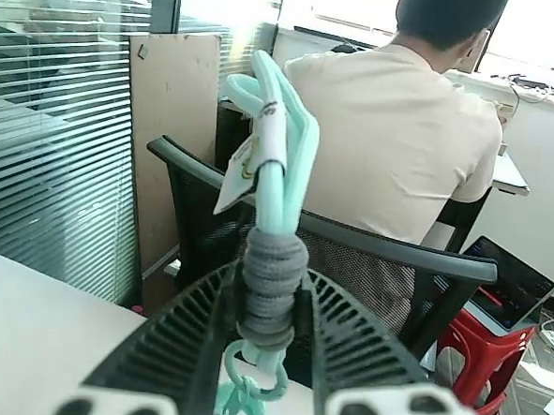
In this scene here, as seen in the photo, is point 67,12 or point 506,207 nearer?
point 67,12

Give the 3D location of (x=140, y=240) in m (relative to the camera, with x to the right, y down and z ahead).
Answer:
(-0.416, 0.100, 1.290)

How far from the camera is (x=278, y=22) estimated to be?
6.364 feet

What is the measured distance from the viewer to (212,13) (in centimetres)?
140.6

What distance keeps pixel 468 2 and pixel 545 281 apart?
822 mm

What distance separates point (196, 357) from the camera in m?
0.095

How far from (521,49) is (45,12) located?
1835 mm

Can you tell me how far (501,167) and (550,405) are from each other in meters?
0.927

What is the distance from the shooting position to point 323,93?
735 millimetres

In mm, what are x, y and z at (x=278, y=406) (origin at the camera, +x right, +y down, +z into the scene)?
(2, 229, 488)

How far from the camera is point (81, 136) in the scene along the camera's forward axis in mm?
1027

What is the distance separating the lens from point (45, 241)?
1.028 meters

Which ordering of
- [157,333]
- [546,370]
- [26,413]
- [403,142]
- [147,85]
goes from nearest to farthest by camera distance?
[157,333]
[26,413]
[403,142]
[147,85]
[546,370]

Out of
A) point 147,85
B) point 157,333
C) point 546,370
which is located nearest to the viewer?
point 157,333

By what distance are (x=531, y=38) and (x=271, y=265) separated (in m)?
2.136

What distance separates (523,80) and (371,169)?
4.932 ft

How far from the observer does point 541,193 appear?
1.929 meters

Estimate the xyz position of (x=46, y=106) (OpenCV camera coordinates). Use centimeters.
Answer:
(-49.3, -21.6, 91.3)

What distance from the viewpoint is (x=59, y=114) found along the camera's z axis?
95.1 cm

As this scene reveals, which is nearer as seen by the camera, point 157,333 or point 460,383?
point 157,333

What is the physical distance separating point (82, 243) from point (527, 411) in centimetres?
164.4

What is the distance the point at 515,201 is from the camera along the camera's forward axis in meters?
1.985
